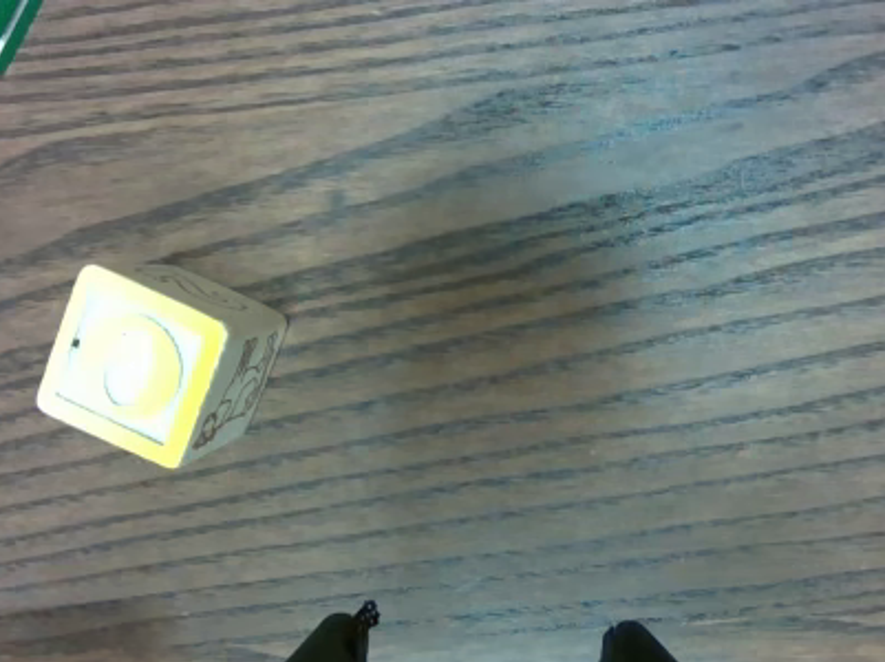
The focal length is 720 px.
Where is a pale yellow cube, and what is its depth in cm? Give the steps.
Pixel: (168, 343)
Edges: (62, 323), (257, 401)
Span in the image = sqrt((257 - 62)^2 + (401 - 323)^2) = 210 px
Actual span ≈ 4.0 cm
Distance from the camera = focal length * actual span / span in the image = 720 * 4.0 / 210 = 13.7 cm
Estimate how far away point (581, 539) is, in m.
0.161
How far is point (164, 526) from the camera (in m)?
0.167
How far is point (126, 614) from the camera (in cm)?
17.2
